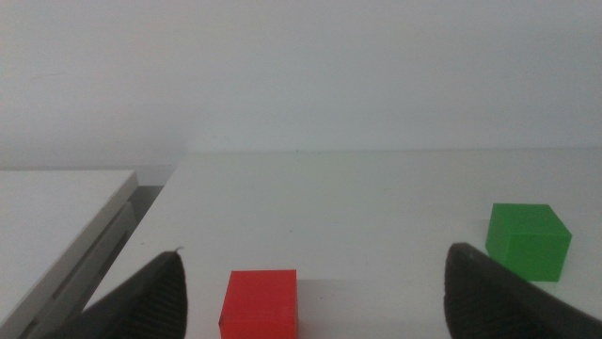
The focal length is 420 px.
**Question:** How far apart sideways are the gripper tips and the red cube located at (x=259, y=303), and in what direction?
**Answer:** Left: 3.1cm

**Question:** State whether the green cube located at (x=529, y=241) appears left or right of the gripper.
**Answer:** Right

**Question:** Give the along-axis distance from the fingertip plane to the red cube located at (x=259, y=303).
**Answer:** About 12.1cm

**Question:** How far forward is the green cube located at (x=529, y=241), measured from the fingertips along where the gripper points?
**Answer:** About 21.5cm

**Question:** Teleop check: in the wrist view, should I jog up or down to line up with the red cube located at (x=259, y=303), and how far?
**Answer:** Down: 10.9cm

